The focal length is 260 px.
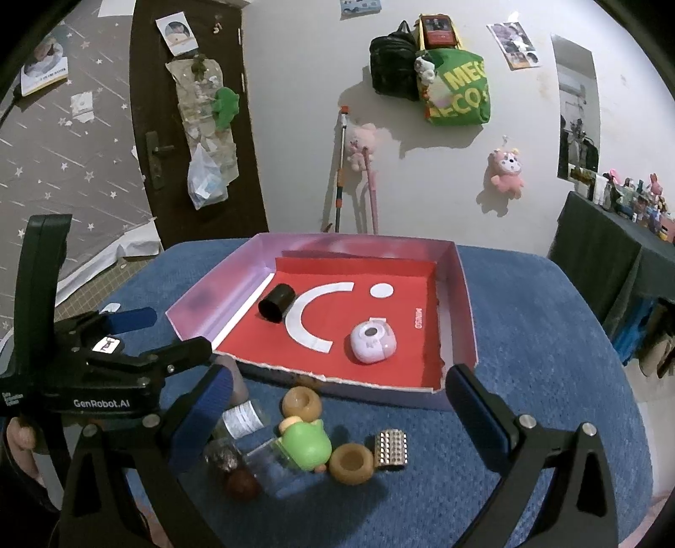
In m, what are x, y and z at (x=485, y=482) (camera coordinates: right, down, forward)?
(0.117, 0.151, 0.139)

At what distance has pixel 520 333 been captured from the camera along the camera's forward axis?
265 millimetres

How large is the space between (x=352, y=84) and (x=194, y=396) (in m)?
1.44

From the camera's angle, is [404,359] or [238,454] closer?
[238,454]

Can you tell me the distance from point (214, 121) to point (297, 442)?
4.571 feet

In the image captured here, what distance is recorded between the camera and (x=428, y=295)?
0.34 m

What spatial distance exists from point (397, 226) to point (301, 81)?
1.01 meters

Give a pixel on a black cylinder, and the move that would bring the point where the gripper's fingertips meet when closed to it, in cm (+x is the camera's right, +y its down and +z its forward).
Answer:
(276, 302), offset (-7.7, -2.4, 18.5)

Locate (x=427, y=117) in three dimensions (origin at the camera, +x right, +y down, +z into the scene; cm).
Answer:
(39.7, -78.3, 91.0)

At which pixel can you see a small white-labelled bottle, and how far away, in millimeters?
[245,417], 193 millimeters

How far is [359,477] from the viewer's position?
15.4 centimetres

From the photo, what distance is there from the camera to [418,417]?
20.4 cm

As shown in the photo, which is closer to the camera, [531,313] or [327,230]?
[531,313]

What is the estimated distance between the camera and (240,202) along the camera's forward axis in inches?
53.90

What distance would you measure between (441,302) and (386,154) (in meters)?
1.14

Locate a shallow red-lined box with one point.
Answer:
(458, 295)

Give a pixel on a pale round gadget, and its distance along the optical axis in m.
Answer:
(373, 342), 0.252 m

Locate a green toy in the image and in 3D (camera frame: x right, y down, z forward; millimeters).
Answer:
(305,443), at (-24, 111, 166)

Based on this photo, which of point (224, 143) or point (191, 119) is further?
point (224, 143)

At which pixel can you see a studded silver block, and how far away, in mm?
[391, 448], 163 mm

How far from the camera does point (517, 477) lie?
0.04 metres

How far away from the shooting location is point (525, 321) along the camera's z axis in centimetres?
28.0

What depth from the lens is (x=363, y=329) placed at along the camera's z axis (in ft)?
0.89
